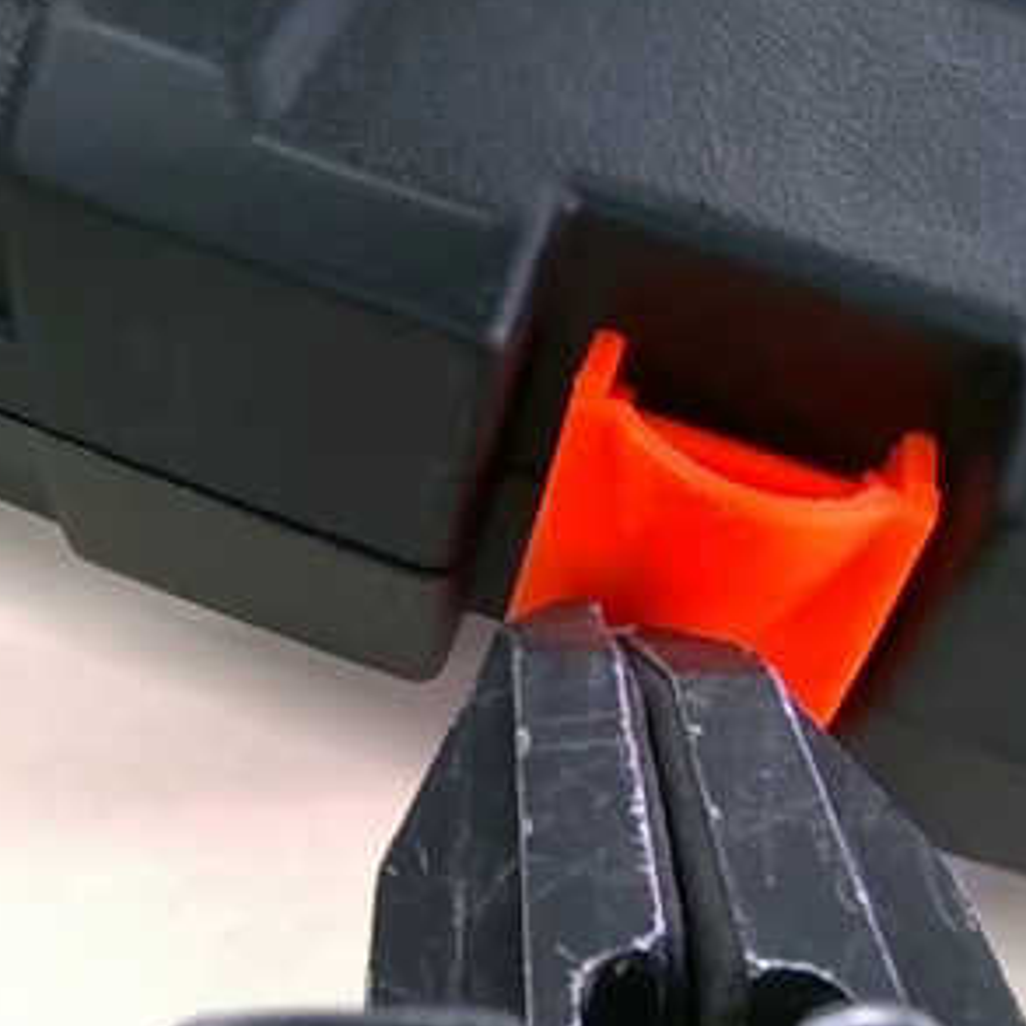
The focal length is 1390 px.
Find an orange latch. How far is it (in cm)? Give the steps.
Pixel: (740, 530)
Edge pixels: (548, 472), (903, 589)
Span in the image = √((903 - 548)² + (589 - 472)²) = 374 px
True span ≈ 2.8 cm
Distance = focal length × true span / span in the image = 1390 × 2.8 / 374 = 10.4 cm
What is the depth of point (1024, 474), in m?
0.098
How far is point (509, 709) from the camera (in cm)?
8.5
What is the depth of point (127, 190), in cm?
10.2
